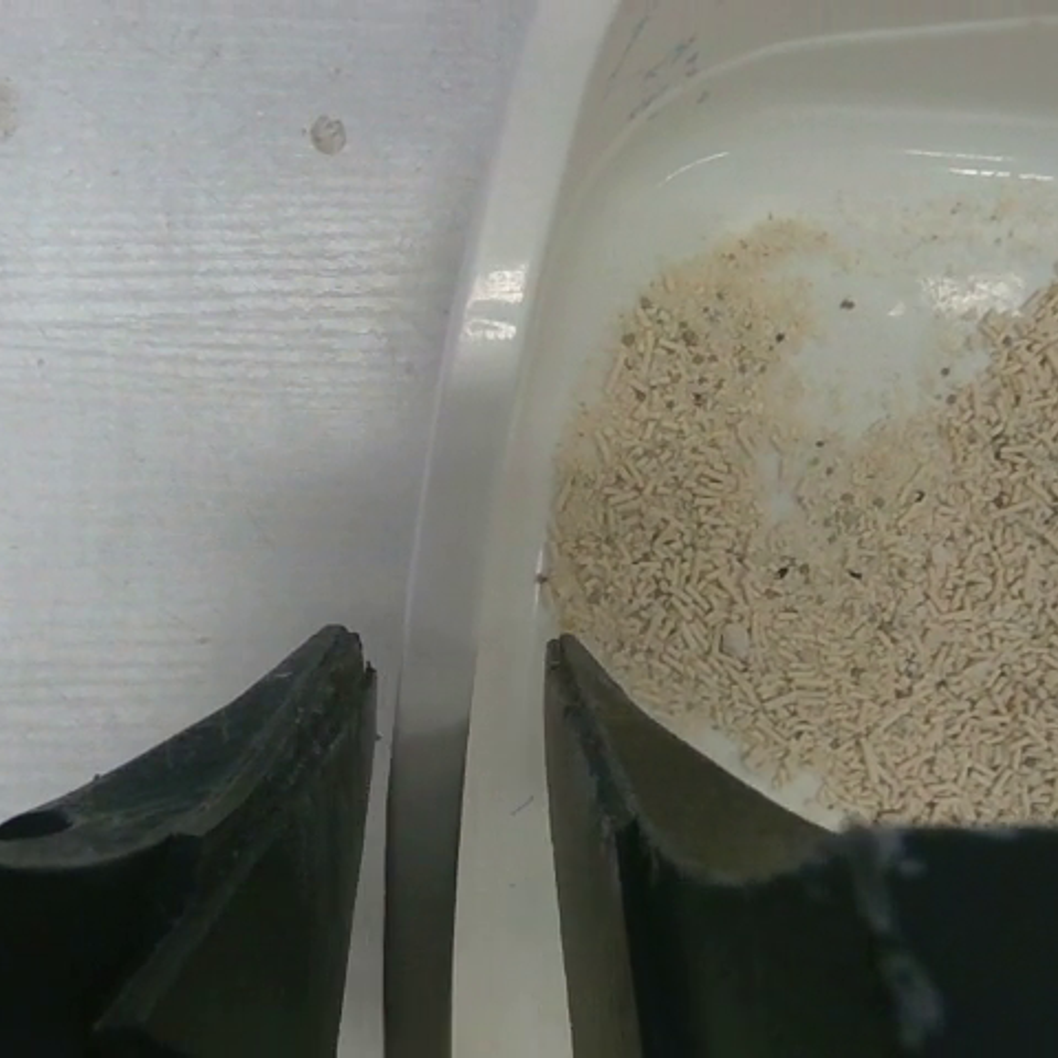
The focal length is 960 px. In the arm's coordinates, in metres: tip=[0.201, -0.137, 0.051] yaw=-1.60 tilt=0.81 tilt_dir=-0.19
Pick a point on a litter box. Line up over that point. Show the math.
Litter box: at (953, 131)
Where the gripper would land: (428, 613)
Gap right in the image ≈ 0.107 m
Gap up in the image ≈ 0.097 m
Image right, in the arm's axes = (cos(yaw), sin(yaw)) = (cos(-1.60), sin(-1.60)) = (-0.029, -1.000)
Image up, in the arm's axes = (-sin(yaw), cos(yaw)) = (1.000, -0.029)
Move = gap right * image right + gap up * image up = 0.107 * (-0.029, -1.000) + 0.097 * (1.000, -0.029) = (0.094, -0.110) m
New position = tip + move = (0.201, -0.137) + (0.094, -0.110) = (0.295, -0.247) m
Length of the move = sqrt(0.094^2 + (-0.110)^2) = 0.145 m
Lined up already (within 0.02 m)? 0.145 >= 0.02, so no
